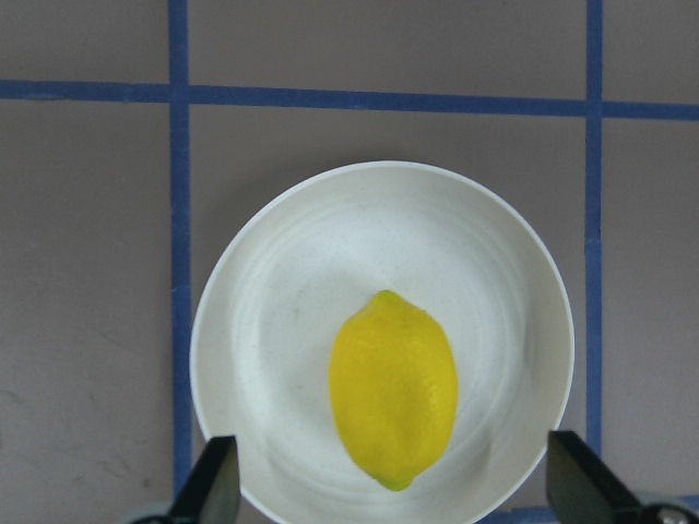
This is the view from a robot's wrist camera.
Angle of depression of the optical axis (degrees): 83 deg
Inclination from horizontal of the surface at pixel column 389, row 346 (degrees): 26 deg
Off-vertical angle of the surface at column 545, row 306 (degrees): 31 deg
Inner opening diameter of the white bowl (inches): 7.3 in
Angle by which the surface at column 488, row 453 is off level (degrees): 35 deg
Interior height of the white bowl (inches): 1.0 in
